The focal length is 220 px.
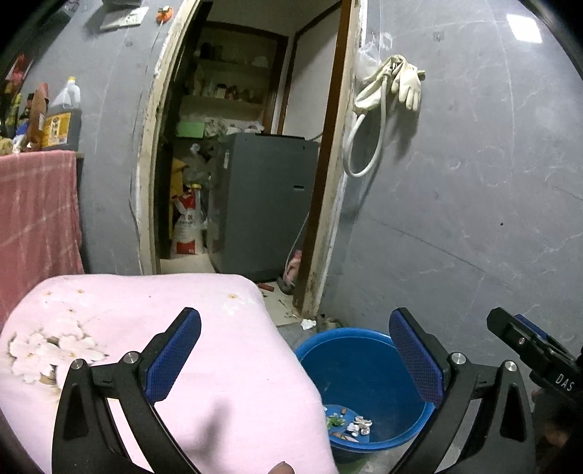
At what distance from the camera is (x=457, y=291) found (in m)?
0.539

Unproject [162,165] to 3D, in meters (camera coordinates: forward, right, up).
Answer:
(1.223, -0.861, 0.527)

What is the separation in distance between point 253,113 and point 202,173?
30.17 inches

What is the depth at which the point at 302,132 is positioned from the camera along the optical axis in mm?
1420

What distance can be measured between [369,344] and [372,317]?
0.488 m

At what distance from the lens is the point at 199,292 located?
0.331 m

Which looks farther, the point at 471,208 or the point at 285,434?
the point at 471,208

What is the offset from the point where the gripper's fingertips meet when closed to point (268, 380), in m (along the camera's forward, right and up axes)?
(0.069, -0.025, -0.105)

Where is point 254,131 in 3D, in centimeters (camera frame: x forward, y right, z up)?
(178.9, -33.9, 101.4)

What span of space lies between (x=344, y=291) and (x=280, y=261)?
46.6 centimetres

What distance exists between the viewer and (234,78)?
155.1 cm

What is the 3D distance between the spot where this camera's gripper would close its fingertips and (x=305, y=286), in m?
0.961

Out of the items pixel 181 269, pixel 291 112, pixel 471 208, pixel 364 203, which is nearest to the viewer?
pixel 471 208

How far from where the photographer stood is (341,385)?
18.53 inches

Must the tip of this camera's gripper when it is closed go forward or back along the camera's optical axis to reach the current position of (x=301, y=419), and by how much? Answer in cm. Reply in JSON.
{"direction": "forward", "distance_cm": 3.4}

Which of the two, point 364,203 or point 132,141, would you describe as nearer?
point 132,141

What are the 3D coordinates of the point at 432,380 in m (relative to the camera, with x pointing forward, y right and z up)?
(0.061, 0.053, -0.051)

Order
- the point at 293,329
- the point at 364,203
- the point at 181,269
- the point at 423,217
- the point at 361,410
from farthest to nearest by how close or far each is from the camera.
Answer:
the point at 181,269, the point at 293,329, the point at 364,203, the point at 423,217, the point at 361,410

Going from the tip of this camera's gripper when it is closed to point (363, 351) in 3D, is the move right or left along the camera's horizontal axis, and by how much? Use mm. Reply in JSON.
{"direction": "right", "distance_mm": 155}

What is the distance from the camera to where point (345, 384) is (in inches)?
18.44

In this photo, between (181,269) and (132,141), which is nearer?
(132,141)

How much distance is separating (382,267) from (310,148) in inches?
30.47

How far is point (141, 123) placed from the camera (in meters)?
0.490

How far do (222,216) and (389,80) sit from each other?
1.020 meters

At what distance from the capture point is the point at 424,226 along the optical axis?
25.78 inches

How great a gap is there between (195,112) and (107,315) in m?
1.879

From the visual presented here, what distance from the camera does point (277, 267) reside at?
1.357 m
